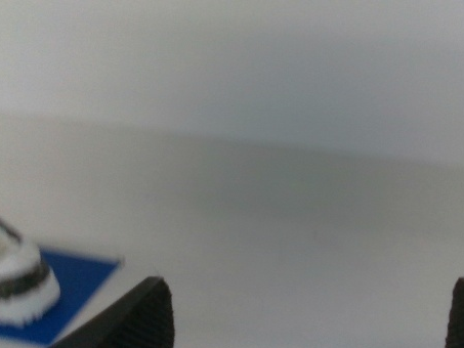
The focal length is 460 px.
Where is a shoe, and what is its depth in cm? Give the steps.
Pixel: (9, 285)
Edges: (10, 226), (10, 324)
Apparent span = 324 - 226 = 98 px
True span ~ 7.2 cm
Depth = focal length * true span / apparent span = 460 * 7.2 / 98 = 33.8 cm
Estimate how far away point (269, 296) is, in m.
0.380
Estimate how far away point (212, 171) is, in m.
0.578
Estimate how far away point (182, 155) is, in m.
0.620
